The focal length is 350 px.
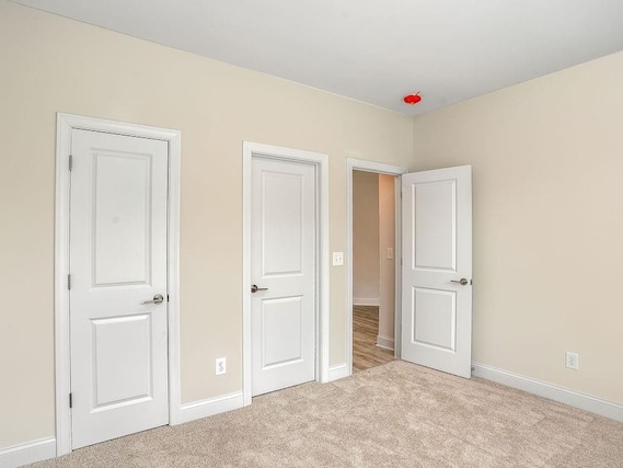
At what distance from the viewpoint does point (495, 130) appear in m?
3.43

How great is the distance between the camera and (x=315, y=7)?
83.3 inches

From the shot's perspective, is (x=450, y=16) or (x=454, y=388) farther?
(x=454, y=388)

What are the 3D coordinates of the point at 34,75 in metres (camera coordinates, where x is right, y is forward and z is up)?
(-1.67, 2.09, 0.96)

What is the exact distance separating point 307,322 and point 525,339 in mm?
1965

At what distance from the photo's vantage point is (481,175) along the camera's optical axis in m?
3.56

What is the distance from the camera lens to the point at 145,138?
247cm

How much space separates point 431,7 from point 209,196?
1.93 metres

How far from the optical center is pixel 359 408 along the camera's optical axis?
281 centimetres

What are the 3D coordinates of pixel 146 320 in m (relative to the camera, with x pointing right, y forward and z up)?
(-1.17, 2.46, -0.61)

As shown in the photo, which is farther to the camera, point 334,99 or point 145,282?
point 334,99

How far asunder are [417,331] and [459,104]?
243 centimetres

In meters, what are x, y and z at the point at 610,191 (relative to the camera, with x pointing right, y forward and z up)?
(2.28, 2.76, 0.33)

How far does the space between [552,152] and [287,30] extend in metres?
2.42

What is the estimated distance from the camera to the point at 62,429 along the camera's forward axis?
214cm

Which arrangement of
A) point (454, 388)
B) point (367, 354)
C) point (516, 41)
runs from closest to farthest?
point (516, 41), point (454, 388), point (367, 354)

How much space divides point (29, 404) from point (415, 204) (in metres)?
3.61

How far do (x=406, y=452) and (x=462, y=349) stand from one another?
5.03 feet

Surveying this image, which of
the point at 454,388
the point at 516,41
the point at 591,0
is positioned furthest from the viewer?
the point at 454,388

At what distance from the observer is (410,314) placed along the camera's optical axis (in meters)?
3.93

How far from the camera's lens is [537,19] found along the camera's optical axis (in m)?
2.26

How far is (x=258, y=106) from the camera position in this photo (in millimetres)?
2977

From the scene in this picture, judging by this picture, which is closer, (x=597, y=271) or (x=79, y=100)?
(x=79, y=100)
